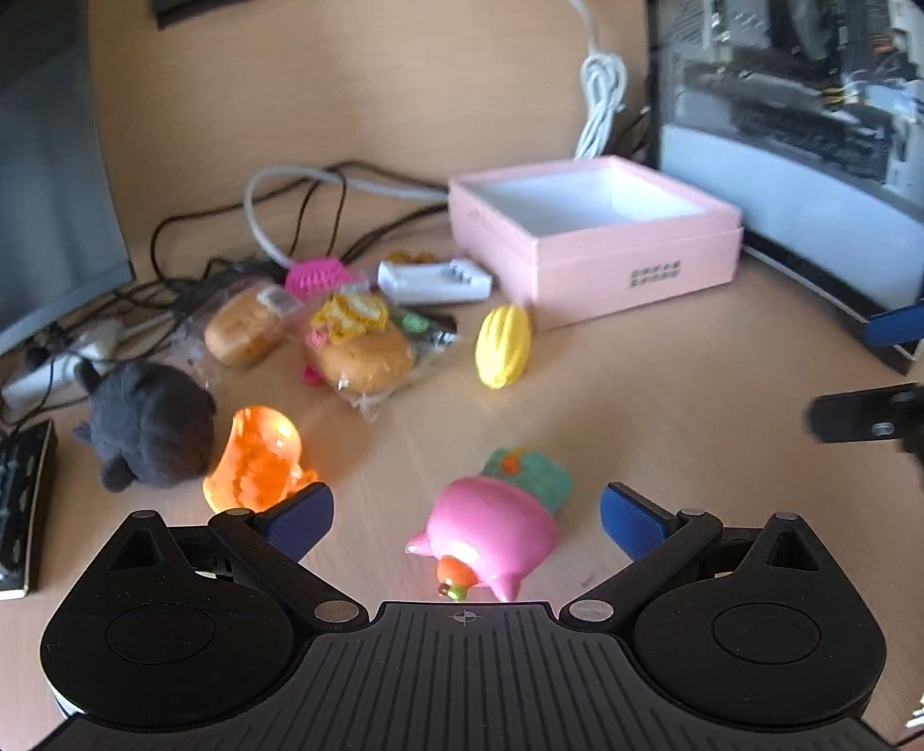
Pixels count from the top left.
After a pan to centre the dark plush that stops halfway, on which side of centre does the dark plush remain, left or right?
Answer: left
Printed on a clear overhead transparency and flipped over, which side of the orange toy located at column 253, row 458 would the yellow corn toy located at column 502, row 346 show up on, right or left?
Answer: left
Suppose the dark plush gets carried past the white charger to its far side. Would it go right or left across the image?
Answer: right
Suppose the white charger is centered in the frame; which way should the camera turn to center the orange toy located at column 253, row 458 instead, left or right?
Answer: left
